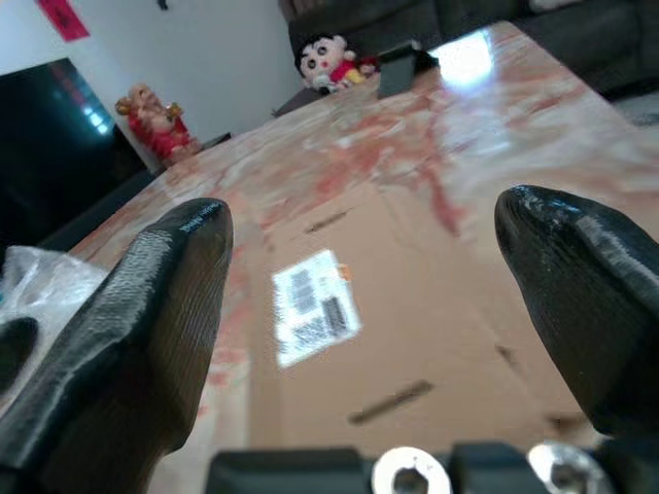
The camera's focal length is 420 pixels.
how far behind the spot at pixel (x=603, y=231), depth-wise, is the spot at pixel (x=514, y=55), in cm? Format: JSON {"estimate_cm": 46.5}
Is the spot at pixel (x=379, y=164) or the spot at pixel (x=616, y=191) the nearer one? Format: JSON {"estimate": "spot at pixel (x=616, y=191)"}
How far apart, point to point, are the spot at pixel (x=603, y=231) and the spot at pixel (x=619, y=193), in cm? Format: JSON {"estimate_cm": 20.4}
Between the spot at pixel (x=406, y=172) and the spot at pixel (x=374, y=282), which is nearer the lens? Format: JSON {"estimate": "spot at pixel (x=374, y=282)"}
